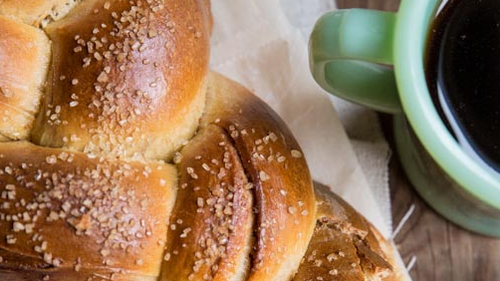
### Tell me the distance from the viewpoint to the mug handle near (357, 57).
37.0 cm

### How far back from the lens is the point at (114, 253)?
37.1 cm

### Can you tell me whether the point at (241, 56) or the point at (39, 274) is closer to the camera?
the point at (39, 274)

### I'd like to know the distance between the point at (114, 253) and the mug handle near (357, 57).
8.3 cm

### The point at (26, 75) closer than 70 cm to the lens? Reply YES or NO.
YES

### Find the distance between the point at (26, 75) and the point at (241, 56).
8.9 cm

